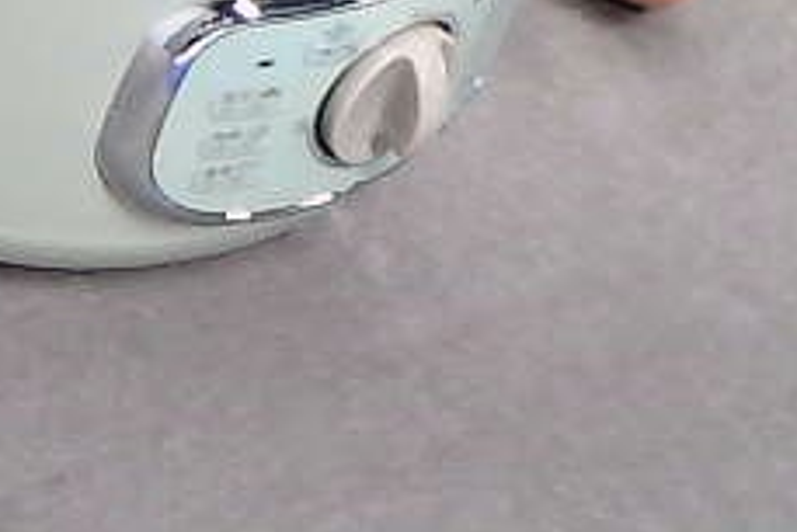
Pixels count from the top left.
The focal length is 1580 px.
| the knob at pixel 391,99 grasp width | 3.8 cm |
